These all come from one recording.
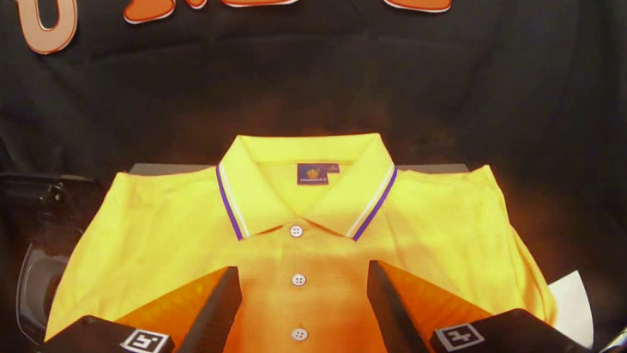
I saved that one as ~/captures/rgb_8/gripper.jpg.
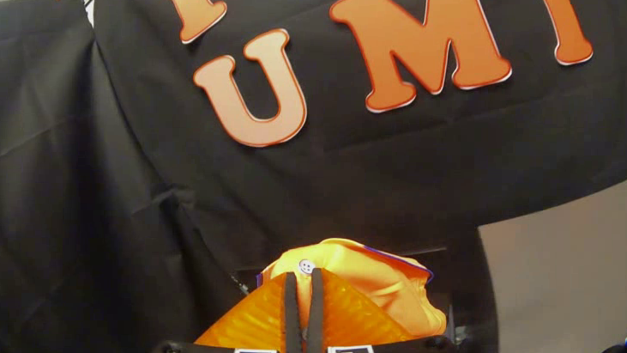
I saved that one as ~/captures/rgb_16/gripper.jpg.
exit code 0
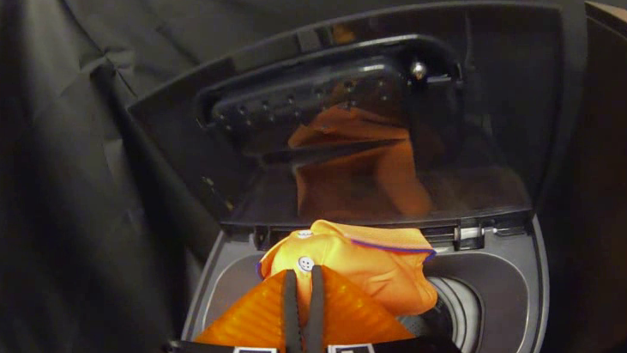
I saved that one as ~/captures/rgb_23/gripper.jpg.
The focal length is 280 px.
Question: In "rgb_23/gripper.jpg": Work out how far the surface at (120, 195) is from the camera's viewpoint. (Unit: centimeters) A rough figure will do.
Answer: Around 53 centimeters

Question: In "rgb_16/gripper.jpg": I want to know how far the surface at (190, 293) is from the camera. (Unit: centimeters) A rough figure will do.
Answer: Around 77 centimeters

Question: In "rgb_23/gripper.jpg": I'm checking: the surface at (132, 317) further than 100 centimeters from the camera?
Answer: No

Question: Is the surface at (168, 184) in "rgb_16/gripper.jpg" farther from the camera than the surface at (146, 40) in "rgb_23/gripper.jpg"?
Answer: Yes

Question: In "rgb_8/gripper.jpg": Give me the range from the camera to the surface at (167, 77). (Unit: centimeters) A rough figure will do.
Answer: Around 52 centimeters

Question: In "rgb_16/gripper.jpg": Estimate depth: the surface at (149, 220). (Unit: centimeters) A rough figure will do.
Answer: Around 75 centimeters

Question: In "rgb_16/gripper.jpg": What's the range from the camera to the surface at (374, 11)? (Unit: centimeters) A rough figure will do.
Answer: Around 52 centimeters

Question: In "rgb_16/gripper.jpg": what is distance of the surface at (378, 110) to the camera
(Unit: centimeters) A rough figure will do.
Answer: Around 64 centimeters

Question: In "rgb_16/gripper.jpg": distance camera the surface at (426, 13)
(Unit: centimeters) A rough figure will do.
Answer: Around 49 centimeters

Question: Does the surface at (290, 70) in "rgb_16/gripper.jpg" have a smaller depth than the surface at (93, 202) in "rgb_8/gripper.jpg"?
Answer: Yes

